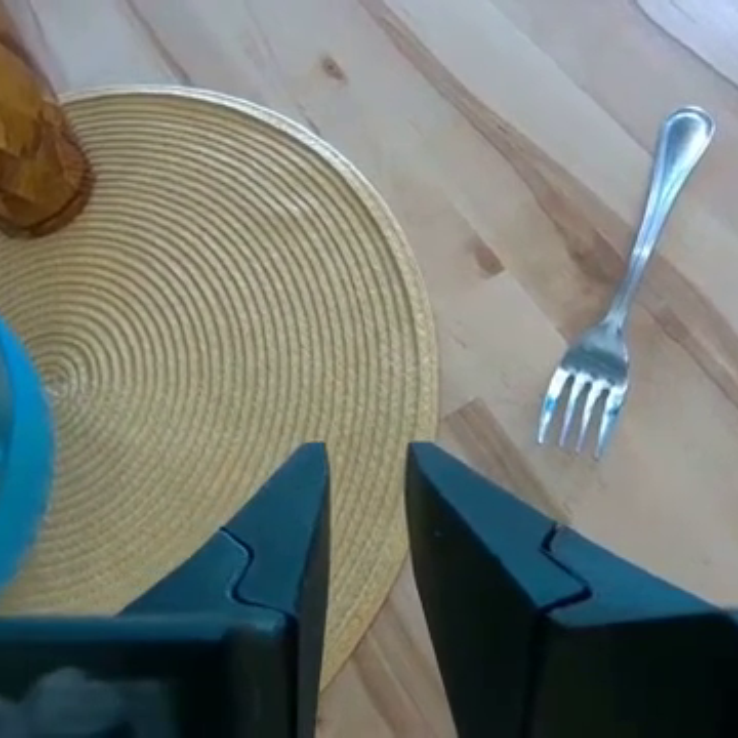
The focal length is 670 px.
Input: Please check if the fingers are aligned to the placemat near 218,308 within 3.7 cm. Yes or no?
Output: no
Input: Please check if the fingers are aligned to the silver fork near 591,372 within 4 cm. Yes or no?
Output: no
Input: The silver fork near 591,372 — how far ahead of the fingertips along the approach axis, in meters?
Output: 0.159 m
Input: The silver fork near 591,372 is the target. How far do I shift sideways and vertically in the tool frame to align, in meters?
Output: right by 0.101 m / down by 0.042 m
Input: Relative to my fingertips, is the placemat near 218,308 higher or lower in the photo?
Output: higher
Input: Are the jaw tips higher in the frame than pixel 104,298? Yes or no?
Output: no
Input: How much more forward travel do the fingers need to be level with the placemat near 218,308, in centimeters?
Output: 21.0 cm
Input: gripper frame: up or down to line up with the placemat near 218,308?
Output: down
